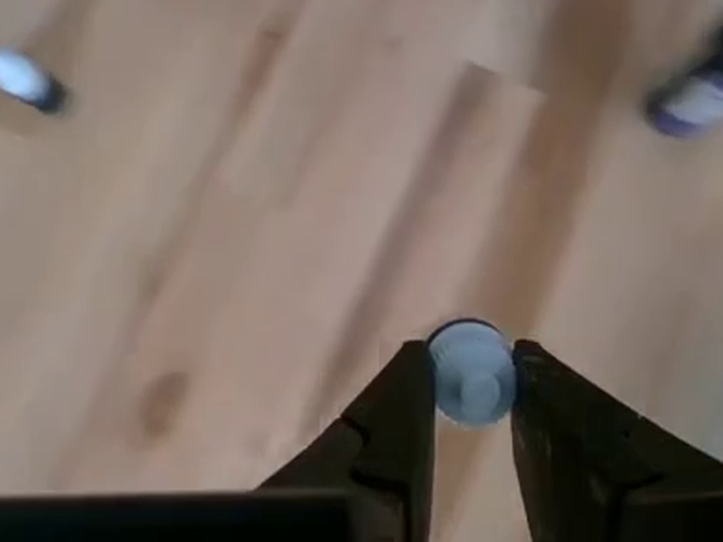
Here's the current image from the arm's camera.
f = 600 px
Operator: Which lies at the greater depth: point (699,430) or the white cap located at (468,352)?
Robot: point (699,430)
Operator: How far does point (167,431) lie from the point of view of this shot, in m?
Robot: approximately 0.299 m
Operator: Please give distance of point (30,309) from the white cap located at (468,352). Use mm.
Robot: approximately 278 mm
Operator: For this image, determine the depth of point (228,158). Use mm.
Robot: approximately 313 mm
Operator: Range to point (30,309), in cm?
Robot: approximately 31.0 cm
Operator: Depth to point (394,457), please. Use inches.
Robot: approximately 2.6 in
